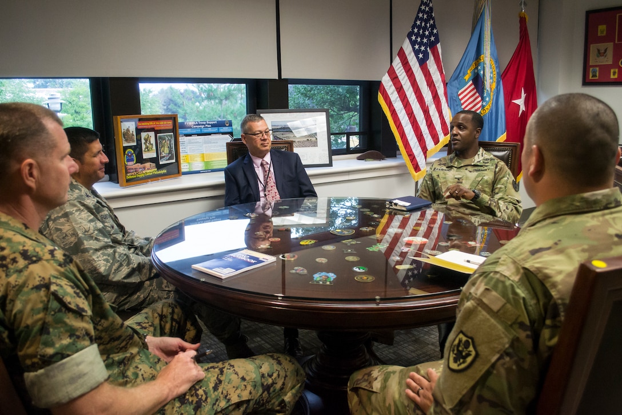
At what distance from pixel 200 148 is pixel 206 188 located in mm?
534

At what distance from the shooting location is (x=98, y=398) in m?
0.98

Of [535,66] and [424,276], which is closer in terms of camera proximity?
[424,276]

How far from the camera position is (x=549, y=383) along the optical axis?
0.82 m

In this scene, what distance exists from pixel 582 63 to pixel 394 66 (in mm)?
2455

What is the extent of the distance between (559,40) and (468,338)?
17.8 feet

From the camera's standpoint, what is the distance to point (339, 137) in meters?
4.70

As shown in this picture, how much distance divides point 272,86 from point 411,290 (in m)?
2.95

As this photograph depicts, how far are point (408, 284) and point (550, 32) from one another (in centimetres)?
507

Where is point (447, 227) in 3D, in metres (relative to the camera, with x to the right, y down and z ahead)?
(0.61, 0.09, 2.16)

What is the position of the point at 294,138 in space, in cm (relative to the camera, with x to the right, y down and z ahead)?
(-14, -56, 394)

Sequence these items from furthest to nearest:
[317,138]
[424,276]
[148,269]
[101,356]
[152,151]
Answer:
[317,138] → [152,151] → [148,269] → [424,276] → [101,356]

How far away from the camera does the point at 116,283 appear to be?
1989mm

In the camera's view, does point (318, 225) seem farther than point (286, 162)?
No

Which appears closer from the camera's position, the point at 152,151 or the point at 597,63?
the point at 152,151

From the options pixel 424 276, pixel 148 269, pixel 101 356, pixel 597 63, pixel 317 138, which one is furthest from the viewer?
pixel 597 63

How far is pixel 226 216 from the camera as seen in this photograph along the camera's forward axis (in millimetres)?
2520

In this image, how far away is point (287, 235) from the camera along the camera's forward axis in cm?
206

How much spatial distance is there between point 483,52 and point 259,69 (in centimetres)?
212

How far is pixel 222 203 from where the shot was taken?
3559mm

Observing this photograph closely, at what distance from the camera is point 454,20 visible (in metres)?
4.97

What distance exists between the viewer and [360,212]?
2527 millimetres

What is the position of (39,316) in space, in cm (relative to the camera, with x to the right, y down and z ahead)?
(-51, 20, 90)
